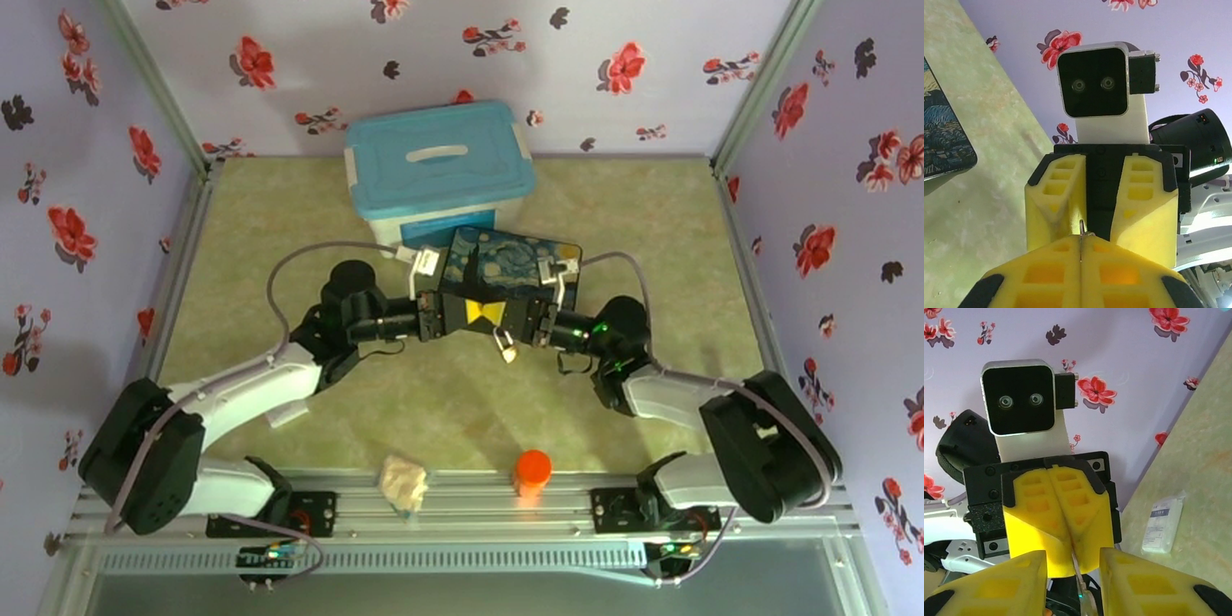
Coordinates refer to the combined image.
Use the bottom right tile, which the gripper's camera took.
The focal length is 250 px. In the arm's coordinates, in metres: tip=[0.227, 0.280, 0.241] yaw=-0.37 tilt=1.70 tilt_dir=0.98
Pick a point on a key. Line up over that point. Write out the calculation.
Key: at (1078, 572)
Where the gripper would land: (1073, 560)
Offset right in the image: about -0.002 m
Offset up in the image: about -0.002 m
Image right, in the arm's axes = (cos(yaw), sin(yaw)) = (cos(-0.37), sin(-0.37)) = (0.932, -0.362)
Image up, in the arm's axes = (-sin(yaw), cos(yaw)) = (0.362, 0.932)
Move = offset right * image right + offset up * image up = -0.002 * (0.932, -0.362) + (-0.002) * (0.362, 0.932) = (-0.003, -0.001) m
New position = tip + move = (0.227, 0.280) + (-0.003, -0.001) = (0.224, 0.279) m
Distance to move = sqrt((-0.003)^2 + (-0.001)^2) = 0.003 m
Lined up to begin with (within 0.02 m)? 0.003 < 0.02, so yes
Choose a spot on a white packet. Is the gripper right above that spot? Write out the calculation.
White packet: at (1163, 523)
Where the gripper would land: (1073, 560)
Offset right in the image: about -0.032 m (measured parallel to the ground, though from here the point appears right of the landing spot)
Offset up in the image: about 0.336 m
Image right, in the arm's axes = (cos(yaw), sin(yaw)) = (cos(-0.37), sin(-0.37)) = (0.932, -0.362)
Image up, in the arm's axes = (-sin(yaw), cos(yaw)) = (0.362, 0.932)
Move = offset right * image right + offset up * image up = -0.032 * (0.932, -0.362) + 0.336 * (0.362, 0.932) = (0.092, 0.325) m
New position = tip + move = (0.227, 0.280) + (0.092, 0.325) = (0.319, 0.605) m
Distance to move = sqrt(0.092^2 + 0.325^2) = 0.338 m
Lined up (within 0.02 m)? 0.338 >= 0.02, so no
